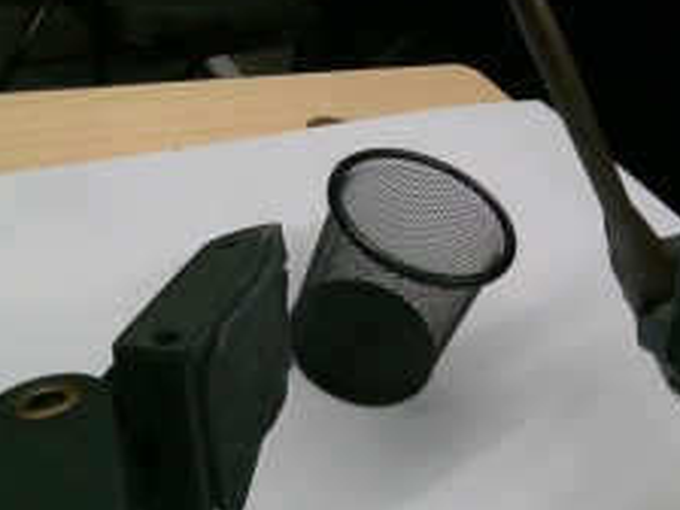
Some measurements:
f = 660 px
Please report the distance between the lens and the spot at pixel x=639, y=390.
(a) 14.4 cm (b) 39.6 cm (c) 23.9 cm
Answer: b
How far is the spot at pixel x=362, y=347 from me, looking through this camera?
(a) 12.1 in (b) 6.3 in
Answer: a
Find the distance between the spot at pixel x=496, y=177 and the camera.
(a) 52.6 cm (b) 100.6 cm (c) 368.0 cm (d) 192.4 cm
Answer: a
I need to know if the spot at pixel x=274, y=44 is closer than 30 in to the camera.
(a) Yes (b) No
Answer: b
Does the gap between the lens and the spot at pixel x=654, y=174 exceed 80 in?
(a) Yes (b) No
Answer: b
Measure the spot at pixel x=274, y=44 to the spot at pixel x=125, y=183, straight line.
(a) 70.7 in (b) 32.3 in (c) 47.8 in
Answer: b
